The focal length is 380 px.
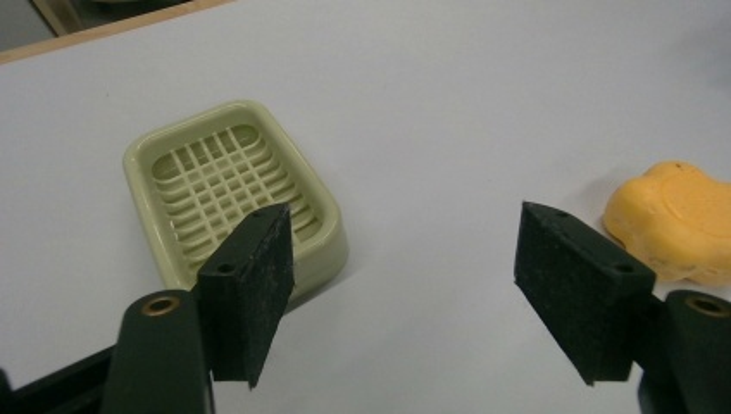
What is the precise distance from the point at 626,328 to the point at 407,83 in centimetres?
24.9

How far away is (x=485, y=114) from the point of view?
0.869 feet

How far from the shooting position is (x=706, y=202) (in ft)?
0.577

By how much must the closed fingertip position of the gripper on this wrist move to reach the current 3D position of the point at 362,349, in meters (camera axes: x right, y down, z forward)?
(-0.011, 0.057, 0.057)

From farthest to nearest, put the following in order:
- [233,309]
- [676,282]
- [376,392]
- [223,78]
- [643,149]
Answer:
1. [223,78]
2. [643,149]
3. [676,282]
4. [376,392]
5. [233,309]

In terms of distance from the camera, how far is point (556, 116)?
26.3 centimetres

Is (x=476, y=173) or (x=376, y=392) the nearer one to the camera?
(x=376, y=392)

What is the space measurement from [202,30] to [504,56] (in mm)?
266

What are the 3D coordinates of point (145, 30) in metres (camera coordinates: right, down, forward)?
(-0.201, -0.162, 0.338)

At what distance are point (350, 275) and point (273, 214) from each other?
106 mm

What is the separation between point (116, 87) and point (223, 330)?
0.300 metres

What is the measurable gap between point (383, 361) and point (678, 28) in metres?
0.393

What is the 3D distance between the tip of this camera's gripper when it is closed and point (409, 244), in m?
0.092

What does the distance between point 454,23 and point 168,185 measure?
0.908ft

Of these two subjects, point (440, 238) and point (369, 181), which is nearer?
point (440, 238)

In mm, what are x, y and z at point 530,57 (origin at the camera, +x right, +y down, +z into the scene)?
(135, -123, 306)

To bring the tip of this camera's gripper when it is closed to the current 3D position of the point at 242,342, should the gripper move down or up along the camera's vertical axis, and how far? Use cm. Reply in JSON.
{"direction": "down", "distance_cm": 1.8}

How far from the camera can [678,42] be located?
0.320 metres

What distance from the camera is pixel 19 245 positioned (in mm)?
206

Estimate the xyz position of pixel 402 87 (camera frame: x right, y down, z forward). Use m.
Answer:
(0.028, -0.091, 0.284)

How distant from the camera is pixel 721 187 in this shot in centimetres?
18.2

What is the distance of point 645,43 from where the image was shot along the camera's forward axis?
318mm

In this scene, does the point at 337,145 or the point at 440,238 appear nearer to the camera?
the point at 440,238

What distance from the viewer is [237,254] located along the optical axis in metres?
0.076

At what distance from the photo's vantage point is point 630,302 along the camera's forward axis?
6.7cm

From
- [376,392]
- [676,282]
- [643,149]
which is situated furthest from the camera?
[643,149]

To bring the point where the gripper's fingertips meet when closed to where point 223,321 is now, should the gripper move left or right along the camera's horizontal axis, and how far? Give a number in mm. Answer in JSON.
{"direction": "left", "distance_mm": 36}
